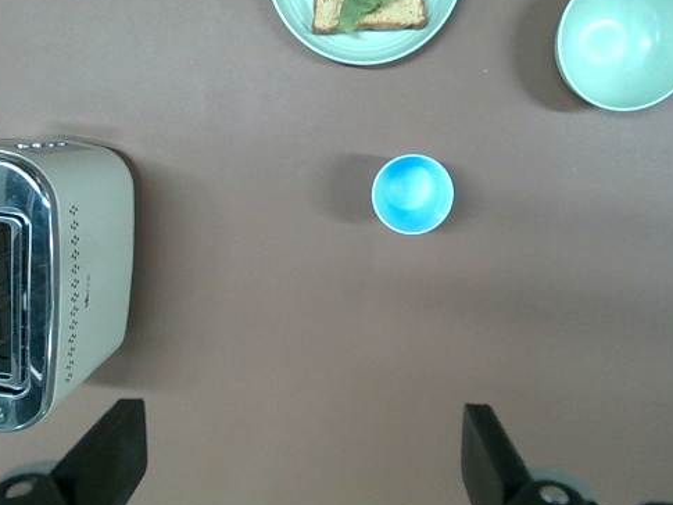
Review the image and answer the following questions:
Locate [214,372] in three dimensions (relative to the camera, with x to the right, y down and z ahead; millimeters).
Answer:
(-146, 143, 652)

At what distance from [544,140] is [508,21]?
0.430ft

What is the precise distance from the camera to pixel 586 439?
650 mm

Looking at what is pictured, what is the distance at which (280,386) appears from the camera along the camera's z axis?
2.139ft

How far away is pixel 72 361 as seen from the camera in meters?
0.50

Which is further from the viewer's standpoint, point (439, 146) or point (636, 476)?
point (636, 476)

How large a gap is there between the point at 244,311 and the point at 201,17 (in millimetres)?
328

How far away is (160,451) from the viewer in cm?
68.0

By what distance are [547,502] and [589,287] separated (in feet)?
1.84

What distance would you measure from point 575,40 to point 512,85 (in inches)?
2.85

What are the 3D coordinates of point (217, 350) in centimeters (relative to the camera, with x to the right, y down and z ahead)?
(-14.2, 11.6, 64.5)

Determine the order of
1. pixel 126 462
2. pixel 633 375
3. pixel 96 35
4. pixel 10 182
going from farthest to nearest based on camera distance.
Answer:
pixel 633 375 → pixel 96 35 → pixel 10 182 → pixel 126 462

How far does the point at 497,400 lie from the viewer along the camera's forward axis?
0.64m

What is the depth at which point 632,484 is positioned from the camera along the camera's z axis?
66.0cm

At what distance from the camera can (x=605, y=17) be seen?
1.728 feet

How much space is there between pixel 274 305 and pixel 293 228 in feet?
0.31

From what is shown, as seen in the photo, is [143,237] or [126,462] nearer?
[126,462]

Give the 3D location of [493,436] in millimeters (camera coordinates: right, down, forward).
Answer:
(38, 44, 131)

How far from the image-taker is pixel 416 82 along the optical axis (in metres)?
0.56

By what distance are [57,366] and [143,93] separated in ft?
0.97

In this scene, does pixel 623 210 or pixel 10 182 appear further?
pixel 623 210

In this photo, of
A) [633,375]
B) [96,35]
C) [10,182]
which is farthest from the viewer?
[633,375]

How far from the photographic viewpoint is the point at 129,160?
1.960 feet
